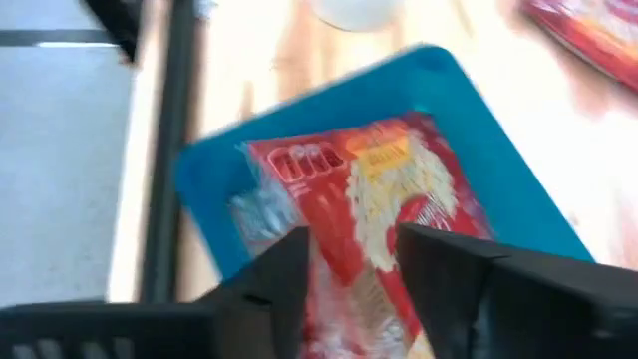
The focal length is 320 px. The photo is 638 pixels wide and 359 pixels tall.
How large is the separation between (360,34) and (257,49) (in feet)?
0.322

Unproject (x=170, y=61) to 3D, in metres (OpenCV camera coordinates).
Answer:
(-0.137, -0.110, 0.290)

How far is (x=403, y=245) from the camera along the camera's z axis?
94 mm

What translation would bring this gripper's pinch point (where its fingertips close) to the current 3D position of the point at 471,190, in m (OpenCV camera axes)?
(0.097, -0.013, 0.120)

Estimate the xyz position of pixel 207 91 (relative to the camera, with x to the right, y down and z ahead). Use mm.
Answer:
(-101, -81, 287)

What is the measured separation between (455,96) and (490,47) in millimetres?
128

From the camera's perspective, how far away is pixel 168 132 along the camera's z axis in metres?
0.265

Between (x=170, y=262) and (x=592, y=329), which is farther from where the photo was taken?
(x=170, y=262)

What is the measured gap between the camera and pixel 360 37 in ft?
1.000

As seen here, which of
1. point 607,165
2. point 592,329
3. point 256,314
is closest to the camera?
point 592,329

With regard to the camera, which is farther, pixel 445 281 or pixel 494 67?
pixel 494 67

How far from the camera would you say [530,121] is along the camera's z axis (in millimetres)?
276

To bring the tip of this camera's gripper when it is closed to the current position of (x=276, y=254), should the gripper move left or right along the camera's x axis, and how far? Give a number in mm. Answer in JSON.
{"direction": "left", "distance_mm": 22}

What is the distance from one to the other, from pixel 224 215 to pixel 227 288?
14.6 centimetres

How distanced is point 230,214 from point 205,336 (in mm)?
172

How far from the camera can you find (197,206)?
0.188 metres

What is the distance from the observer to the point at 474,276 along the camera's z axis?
62mm

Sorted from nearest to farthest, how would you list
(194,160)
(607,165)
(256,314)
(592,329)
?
(592,329), (256,314), (194,160), (607,165)

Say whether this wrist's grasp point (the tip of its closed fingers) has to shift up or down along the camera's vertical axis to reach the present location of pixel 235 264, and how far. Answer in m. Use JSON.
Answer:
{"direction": "down", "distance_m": 0.029}

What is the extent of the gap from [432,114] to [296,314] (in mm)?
195

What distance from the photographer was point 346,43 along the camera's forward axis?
303 mm

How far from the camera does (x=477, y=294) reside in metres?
0.055

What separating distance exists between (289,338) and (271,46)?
282mm

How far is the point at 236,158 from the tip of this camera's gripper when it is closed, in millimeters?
117

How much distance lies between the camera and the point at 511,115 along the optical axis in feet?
0.913

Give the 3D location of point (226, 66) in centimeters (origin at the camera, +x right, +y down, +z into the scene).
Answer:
(-8.7, -10.7, 29.6)
